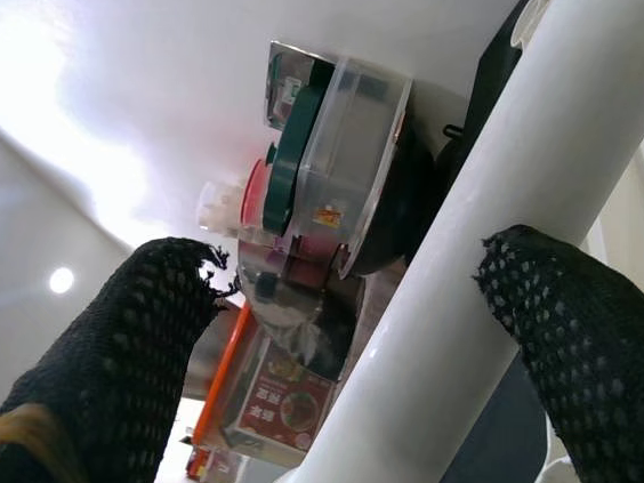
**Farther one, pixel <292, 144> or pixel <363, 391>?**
pixel <292, 144>

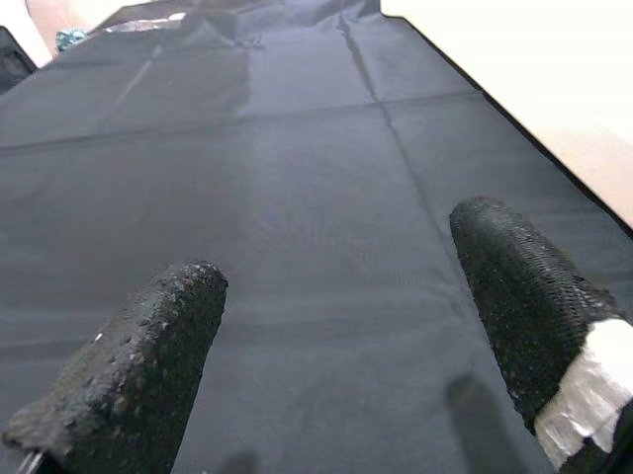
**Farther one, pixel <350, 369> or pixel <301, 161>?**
pixel <301, 161>

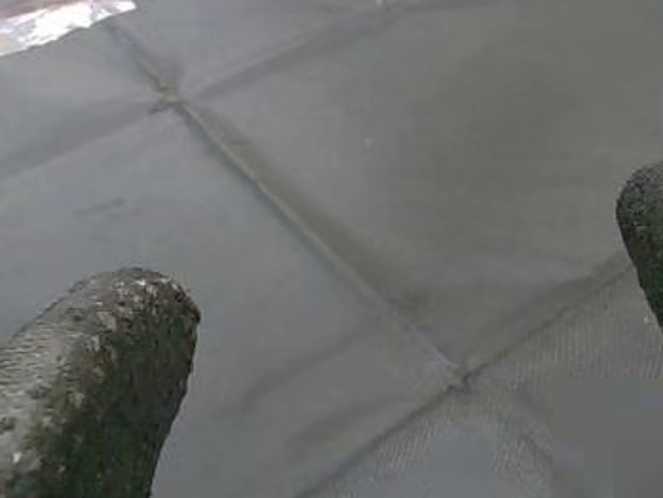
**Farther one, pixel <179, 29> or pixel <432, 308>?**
pixel <179, 29>

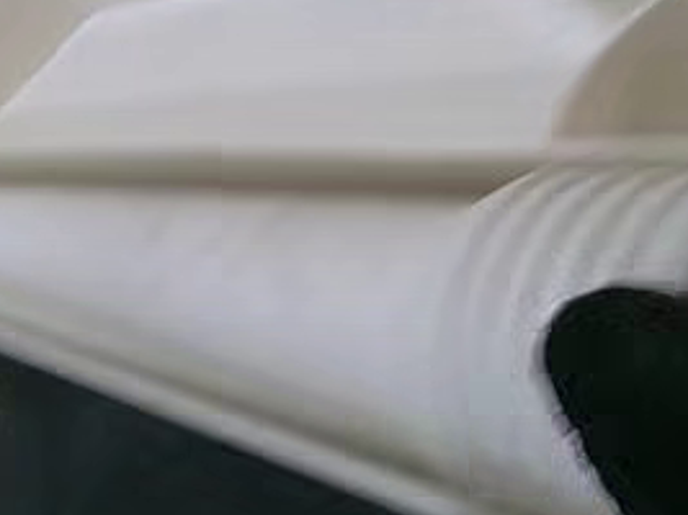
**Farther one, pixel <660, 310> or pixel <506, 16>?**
pixel <506, 16>

